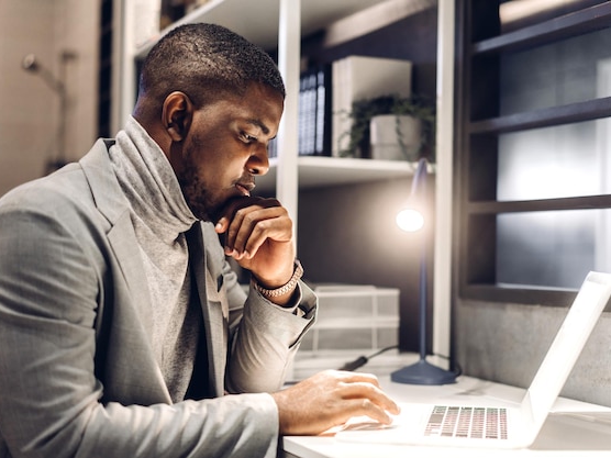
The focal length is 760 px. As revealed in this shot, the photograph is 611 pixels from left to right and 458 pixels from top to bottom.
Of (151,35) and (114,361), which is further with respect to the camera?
(151,35)

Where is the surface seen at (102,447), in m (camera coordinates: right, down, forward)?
(-0.26, 0.28, 0.97)

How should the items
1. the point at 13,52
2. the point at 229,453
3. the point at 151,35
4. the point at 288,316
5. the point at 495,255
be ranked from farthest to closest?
the point at 13,52 → the point at 151,35 → the point at 495,255 → the point at 288,316 → the point at 229,453

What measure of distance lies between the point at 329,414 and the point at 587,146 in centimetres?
254

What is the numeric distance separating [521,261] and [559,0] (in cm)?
152

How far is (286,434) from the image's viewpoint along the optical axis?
1.11 metres

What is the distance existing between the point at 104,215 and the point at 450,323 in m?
1.02

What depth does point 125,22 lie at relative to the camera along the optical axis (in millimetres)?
2590

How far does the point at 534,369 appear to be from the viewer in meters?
1.62

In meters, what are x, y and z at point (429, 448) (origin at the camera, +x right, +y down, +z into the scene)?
(0.17, 0.31, 1.07)

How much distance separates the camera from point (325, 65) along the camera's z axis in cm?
190

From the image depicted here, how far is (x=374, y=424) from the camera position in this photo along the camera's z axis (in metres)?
1.18

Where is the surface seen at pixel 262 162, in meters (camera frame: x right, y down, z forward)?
(-0.07, -0.11, 1.26)

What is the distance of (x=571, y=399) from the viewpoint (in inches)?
60.2

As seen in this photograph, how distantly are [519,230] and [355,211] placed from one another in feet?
3.76

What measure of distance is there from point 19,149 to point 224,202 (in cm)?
207

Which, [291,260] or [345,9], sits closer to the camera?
[291,260]

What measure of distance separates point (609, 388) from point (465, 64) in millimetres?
819

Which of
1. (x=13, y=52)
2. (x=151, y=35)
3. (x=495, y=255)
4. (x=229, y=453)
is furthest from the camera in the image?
(x=13, y=52)

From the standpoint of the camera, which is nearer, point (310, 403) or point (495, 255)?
point (310, 403)

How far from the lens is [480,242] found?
1.83 m

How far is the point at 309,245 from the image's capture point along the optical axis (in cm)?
244

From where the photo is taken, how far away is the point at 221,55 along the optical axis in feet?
3.98
